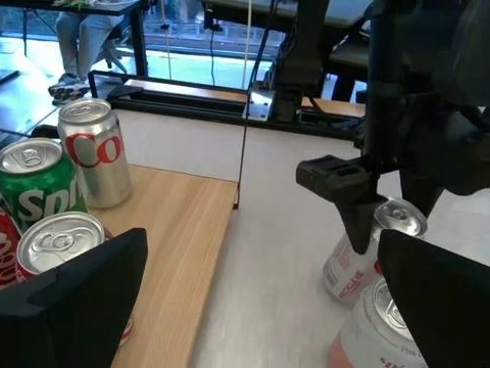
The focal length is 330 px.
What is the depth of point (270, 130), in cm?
65.1
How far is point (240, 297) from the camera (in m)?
0.373
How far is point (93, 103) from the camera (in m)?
0.360
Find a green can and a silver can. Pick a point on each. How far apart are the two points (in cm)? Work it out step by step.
Green can: pixel (38, 187), depth ≈ 27.2 cm
Silver can: pixel (88, 126), depth ≈ 33.8 cm
Difference across the image ≈ 6.4 cm
Depth difference = 33.8 - 27.2 = 6.6 cm
Straight-line distance = √(difference across the image² + depth difference²) = √(6.4² + 6.6²) = 9.2 cm
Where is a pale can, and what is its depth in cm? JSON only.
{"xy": [374, 343], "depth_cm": 24.2}
